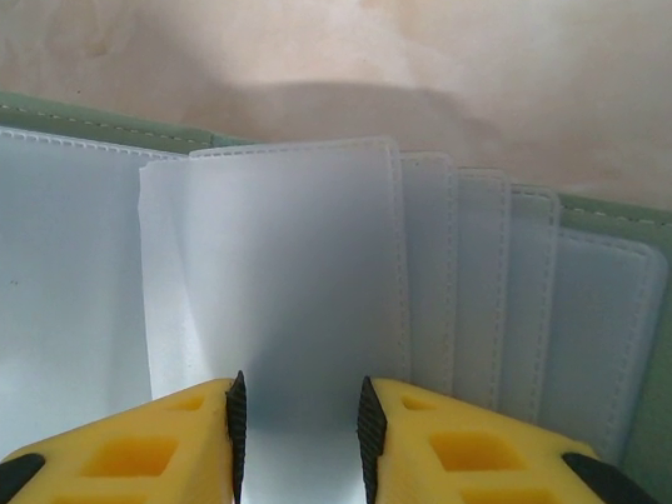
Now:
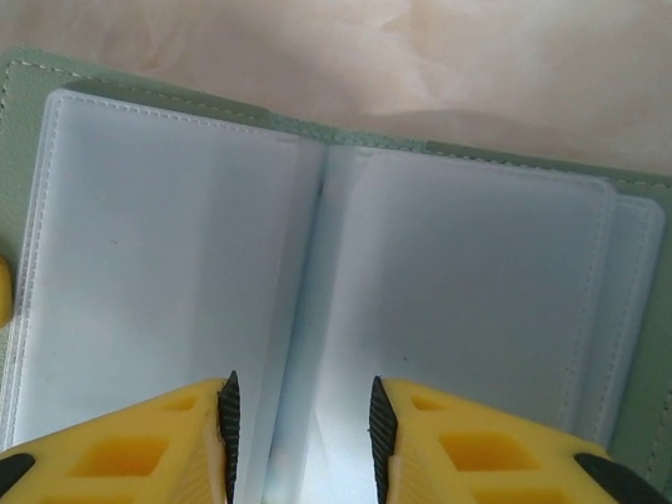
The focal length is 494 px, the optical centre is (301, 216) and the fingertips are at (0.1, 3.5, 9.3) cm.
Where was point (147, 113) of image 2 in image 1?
[47, 141]
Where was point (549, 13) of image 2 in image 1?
out of view
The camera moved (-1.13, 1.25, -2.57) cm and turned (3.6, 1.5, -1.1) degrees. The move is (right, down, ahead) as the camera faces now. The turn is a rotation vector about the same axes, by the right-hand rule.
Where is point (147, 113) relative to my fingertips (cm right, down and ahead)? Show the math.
Same point in image 1: (47, 141)
Lens distortion: small
With the camera's turn undone = (47, 141) rotated by (-3.6, -1.5, 1.1) degrees = (34, 167)
Shift in x = 34 - 147 = -113 px
Pixels from centre = 34 - 301 = -267 px
Depth = (focal length × move right - pixels from centre × move ahead) / shift = (494 × (-1.13) - (-267) × (-2.57)) / (-113) = (-558.22 - 686.19) / (-113) = -1244.41 / (-113) = 11.0 cm
Right of the camera = (x - centre x) × depth / focal length = (147 - 301) × 11.0 / 494 = -3.4 cm
Down from the camera = (y - centre y) × depth / focal length = (113 - 216) × 11.0 / 494 = -2.3 cm
Offset = (right, down, depth) - fingertips = (-3.4, -2.3, 11.0) - (0.1, 3.5, 9.3) = (-3.5, -5.8, 1.7) cm
Between the fingers? no
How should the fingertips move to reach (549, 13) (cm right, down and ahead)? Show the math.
Same point in image 1: out of view, so can't triangulate
Depth by eye ≈ 10.9 cm
Right of the camera = (x - centre x) × depth / focal length = (549 - 301) × 10.9 / 494 = 5.5 cm
Down from the camera = (y - centre y) × depth / focal length = (13 - 216) × 10.9 / 494 = -4.5 cm
Offset = (right, down, depth) - fingertips = (5.5, -4.5, 10.9) - (0.1, 3.5, 9.3) = (5.4, -8.0, 1.6) cm
Between the fingers? no
